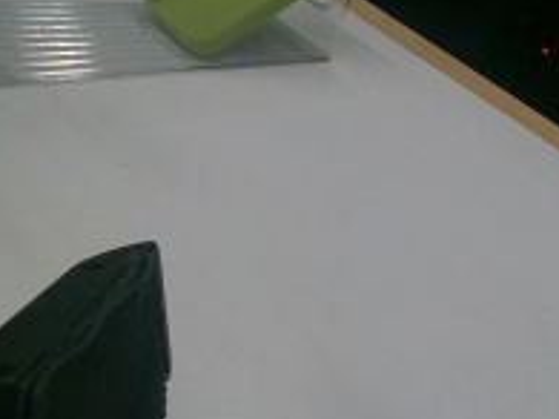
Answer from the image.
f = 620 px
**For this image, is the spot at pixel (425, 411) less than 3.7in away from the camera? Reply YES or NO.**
NO

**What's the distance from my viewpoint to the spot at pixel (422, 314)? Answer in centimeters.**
about 26.6cm

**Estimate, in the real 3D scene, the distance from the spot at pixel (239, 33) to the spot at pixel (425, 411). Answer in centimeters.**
about 26.9cm

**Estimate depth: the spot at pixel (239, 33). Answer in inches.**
about 15.8in

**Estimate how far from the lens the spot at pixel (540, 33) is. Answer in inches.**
about 74.6in

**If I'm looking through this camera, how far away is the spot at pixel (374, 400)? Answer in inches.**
about 8.8in

